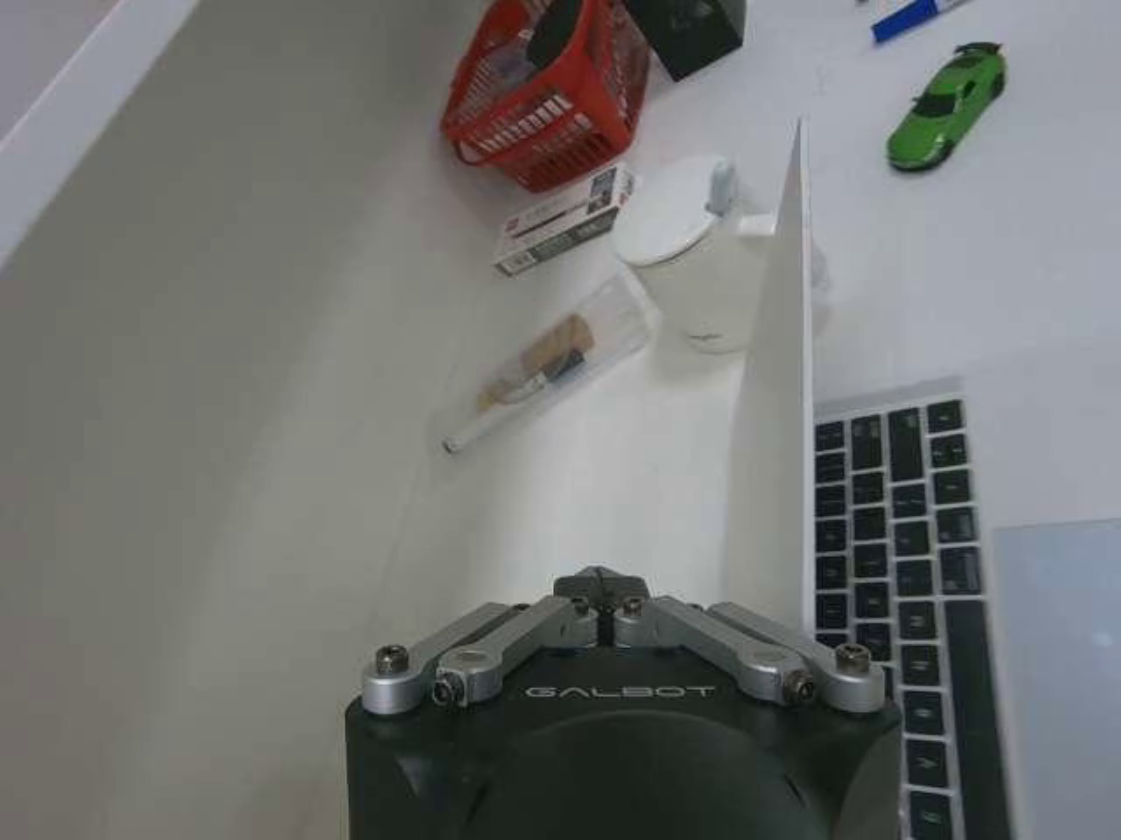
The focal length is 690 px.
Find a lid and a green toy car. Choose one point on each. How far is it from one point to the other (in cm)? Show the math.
Lid: pixel (666, 214), depth ≈ 40.4 cm
Green toy car: pixel (946, 104), depth ≈ 40.7 cm
Offset in the image plane ≈ 18.1 cm
Depth offset = 40.7 - 40.4 = 0.3 cm
Straight-line distance = √(offset in the image plane² + depth offset²) = √(18.1² + 0.3²) = 18.1 cm
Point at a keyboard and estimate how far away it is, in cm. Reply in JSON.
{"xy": [894, 527], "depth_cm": 32.2}
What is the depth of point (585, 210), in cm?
60.8
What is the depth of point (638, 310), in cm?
53.0
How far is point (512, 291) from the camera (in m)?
0.663
